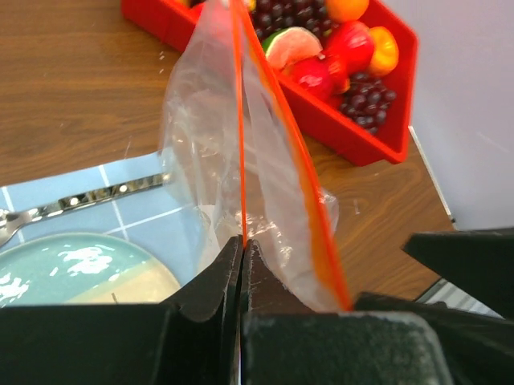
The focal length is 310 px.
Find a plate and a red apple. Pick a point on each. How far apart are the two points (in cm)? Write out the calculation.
Plate: at (72, 268), depth ≈ 28.6 cm
Red apple: at (350, 42), depth ≈ 47.9 cm
Difference across the image ≈ 43.5 cm
Depth difference = 47.9 - 28.6 = 19.3 cm
Total distance = √(difference across the image² + depth difference²) = √(43.5² + 19.3²) = 47.6 cm
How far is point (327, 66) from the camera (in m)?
0.45
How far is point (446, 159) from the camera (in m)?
0.64
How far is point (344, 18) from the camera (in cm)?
49.0
